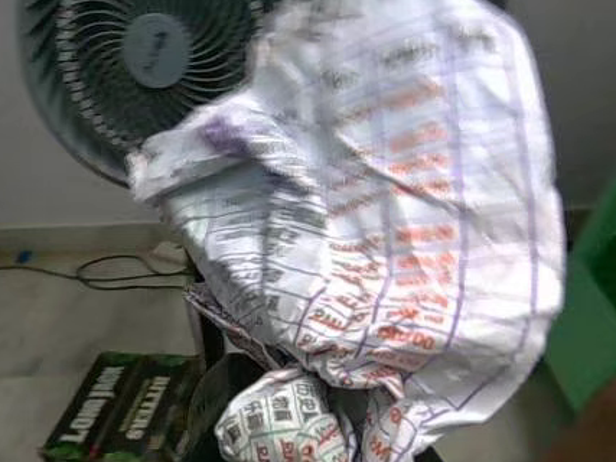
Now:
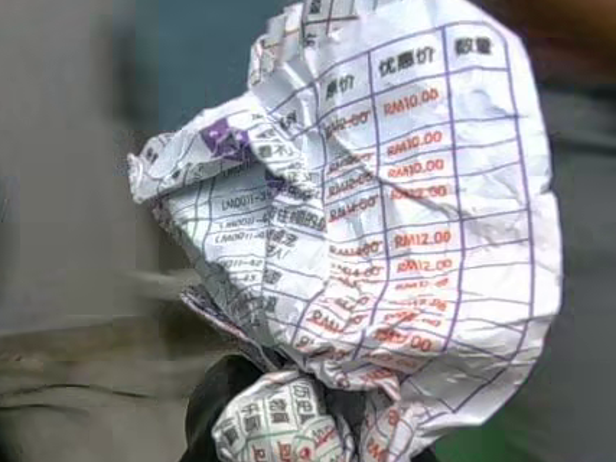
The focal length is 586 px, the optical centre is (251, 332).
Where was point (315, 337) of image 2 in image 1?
moved
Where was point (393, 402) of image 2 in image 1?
moved
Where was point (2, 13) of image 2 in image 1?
out of view
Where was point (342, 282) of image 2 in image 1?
moved
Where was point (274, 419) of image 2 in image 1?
moved
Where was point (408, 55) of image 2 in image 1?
moved
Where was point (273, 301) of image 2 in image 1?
moved
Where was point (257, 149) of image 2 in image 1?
moved
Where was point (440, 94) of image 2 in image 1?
moved
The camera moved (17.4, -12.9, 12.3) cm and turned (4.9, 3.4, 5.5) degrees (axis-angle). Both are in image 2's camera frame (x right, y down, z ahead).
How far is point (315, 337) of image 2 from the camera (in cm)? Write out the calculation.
In image 1: it moved, so can't triangulate
Depth by eye ≈ 6.5 cm
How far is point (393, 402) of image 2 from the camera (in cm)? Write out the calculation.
In image 1: it moved, so can't triangulate
Depth by eye ≈ 6.4 cm
